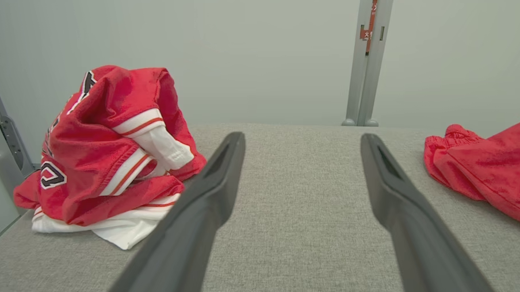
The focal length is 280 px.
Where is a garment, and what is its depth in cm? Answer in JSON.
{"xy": [121, 157], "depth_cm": 25.1}
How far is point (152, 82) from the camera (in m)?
0.298
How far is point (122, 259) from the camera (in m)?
0.242
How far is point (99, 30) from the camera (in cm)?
68.7
